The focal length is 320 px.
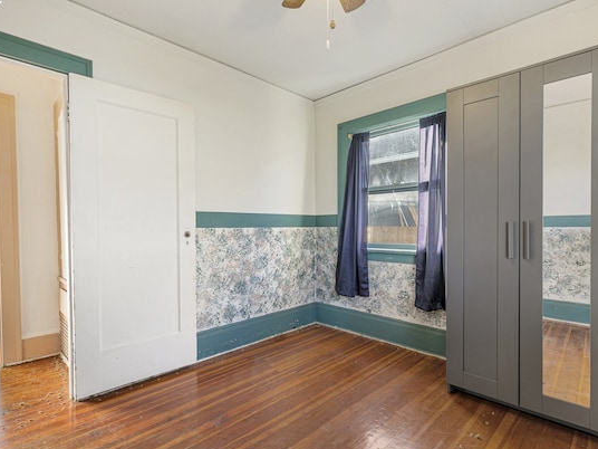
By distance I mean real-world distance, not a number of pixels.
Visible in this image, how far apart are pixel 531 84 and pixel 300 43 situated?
1.76 m

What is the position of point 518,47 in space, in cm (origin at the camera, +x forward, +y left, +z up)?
(245, -170, 137)

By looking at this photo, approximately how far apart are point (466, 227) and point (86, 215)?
8.73ft

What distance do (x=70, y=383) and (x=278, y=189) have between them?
2.43 meters

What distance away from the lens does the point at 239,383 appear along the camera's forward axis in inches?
97.8

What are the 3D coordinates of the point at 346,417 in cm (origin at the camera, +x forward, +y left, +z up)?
(202, -31, -123)

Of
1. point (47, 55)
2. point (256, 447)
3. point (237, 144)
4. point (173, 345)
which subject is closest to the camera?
point (256, 447)

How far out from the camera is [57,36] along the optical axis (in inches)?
87.5

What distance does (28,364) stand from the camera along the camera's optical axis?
285cm

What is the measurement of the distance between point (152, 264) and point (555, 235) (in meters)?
2.81

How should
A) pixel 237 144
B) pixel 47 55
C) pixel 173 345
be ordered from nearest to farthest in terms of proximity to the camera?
pixel 47 55 < pixel 173 345 < pixel 237 144

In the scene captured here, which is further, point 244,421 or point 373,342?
point 373,342

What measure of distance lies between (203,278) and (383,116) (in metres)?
2.39

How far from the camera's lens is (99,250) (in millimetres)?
2333

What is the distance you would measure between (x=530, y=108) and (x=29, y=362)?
4.39 m

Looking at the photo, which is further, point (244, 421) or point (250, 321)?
point (250, 321)

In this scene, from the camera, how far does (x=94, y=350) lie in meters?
2.30

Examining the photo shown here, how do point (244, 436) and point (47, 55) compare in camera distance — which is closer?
point (244, 436)

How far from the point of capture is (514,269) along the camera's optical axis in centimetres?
200

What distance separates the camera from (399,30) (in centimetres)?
253

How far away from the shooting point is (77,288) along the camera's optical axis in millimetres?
2242

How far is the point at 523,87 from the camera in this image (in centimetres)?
197

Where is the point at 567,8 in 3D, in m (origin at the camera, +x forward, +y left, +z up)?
(2.22, -1.89, 1.51)
